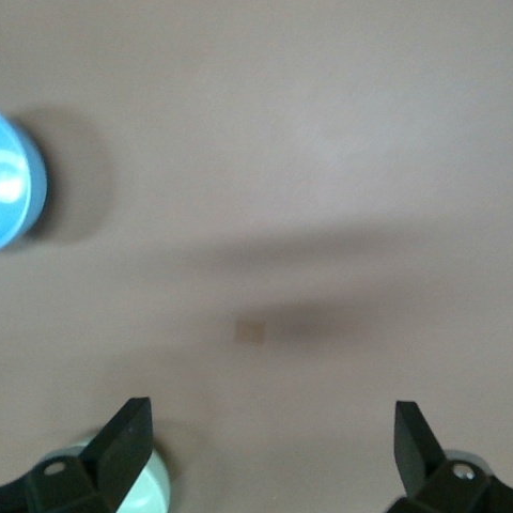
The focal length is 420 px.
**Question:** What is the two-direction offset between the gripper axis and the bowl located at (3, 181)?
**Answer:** 28 centimeters left and 11 centimeters up

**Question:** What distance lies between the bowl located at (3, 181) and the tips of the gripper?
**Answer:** 39 centimeters

